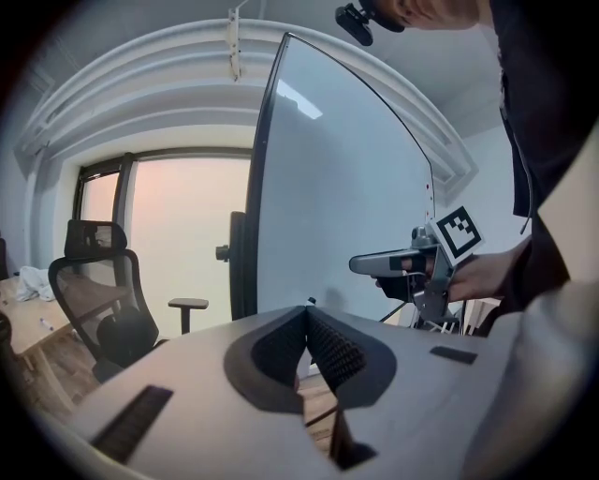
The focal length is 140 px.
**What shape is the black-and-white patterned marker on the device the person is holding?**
Square

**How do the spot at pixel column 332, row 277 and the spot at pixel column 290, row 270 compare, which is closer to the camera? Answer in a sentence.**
The nearer one is the spot at pixel column 290, row 270.

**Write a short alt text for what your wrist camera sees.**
A fisheye view over gripper fingers shows an office with a mesh chair, a large whiteboard and a person holding a device with a square marker.

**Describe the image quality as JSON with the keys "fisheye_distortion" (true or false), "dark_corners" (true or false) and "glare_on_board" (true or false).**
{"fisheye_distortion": true, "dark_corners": true, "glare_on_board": true}

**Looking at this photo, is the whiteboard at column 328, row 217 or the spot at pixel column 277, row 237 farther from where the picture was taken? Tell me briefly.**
The whiteboard at column 328, row 217, I'd say.

